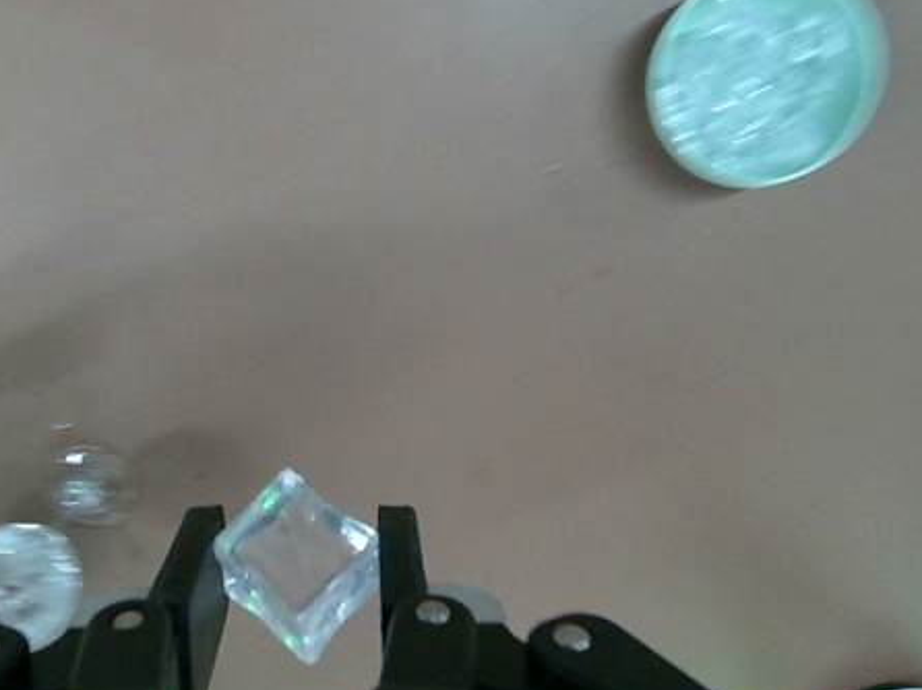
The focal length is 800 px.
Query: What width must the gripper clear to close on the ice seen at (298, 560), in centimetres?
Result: approx. 2.9 cm
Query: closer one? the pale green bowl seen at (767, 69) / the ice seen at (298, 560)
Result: the ice
